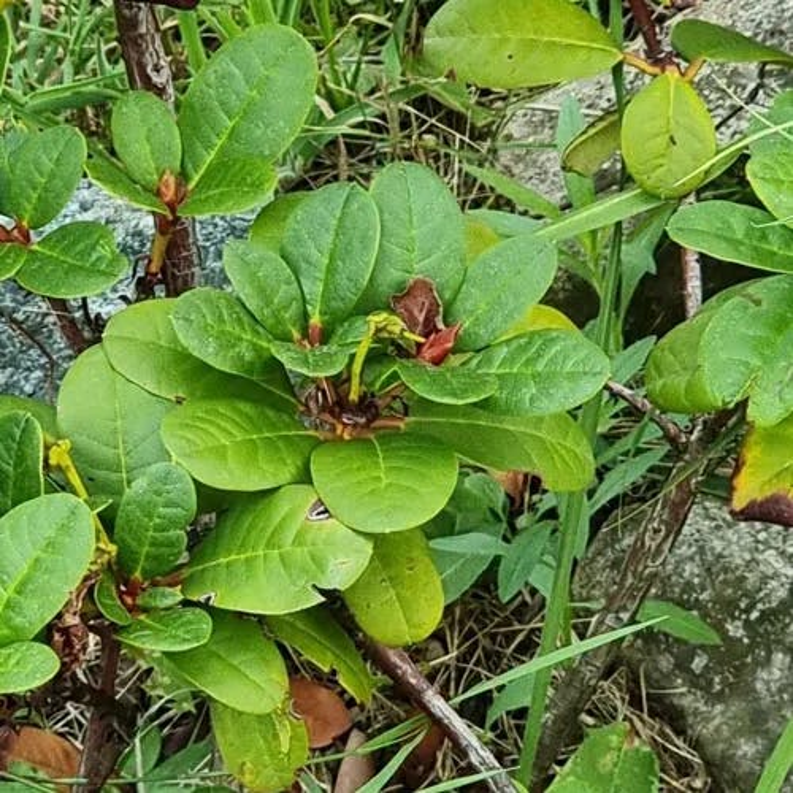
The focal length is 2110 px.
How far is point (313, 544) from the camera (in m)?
0.810
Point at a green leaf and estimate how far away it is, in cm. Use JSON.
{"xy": [173, 363], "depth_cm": 84.1}
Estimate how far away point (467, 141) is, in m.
1.375
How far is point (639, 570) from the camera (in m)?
0.957
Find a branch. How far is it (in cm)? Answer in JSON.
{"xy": [630, 589], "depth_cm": 96.8}
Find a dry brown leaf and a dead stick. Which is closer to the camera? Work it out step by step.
Dry brown leaf: pixel (319, 711), depth ~ 108.6 cm
Dead stick: pixel (651, 413), depth ~ 93.7 cm
Compare the depths: 93.7 < 108.6
Closer to the camera: dead stick
